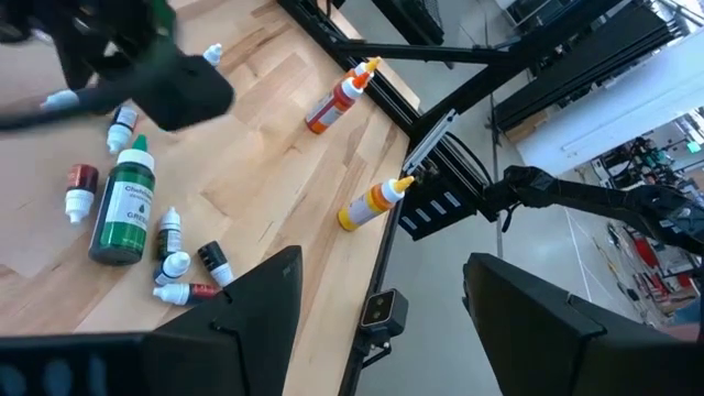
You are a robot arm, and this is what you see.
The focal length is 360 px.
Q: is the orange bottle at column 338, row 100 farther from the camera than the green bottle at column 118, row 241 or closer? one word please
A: farther
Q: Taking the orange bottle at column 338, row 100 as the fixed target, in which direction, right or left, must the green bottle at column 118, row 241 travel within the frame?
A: right
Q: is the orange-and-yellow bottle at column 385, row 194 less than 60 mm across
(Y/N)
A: Y.
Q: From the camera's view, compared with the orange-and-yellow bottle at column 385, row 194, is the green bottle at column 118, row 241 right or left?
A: left
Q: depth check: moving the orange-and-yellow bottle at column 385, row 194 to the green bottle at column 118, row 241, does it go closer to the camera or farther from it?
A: closer
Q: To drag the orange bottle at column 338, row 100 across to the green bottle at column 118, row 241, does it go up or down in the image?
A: down
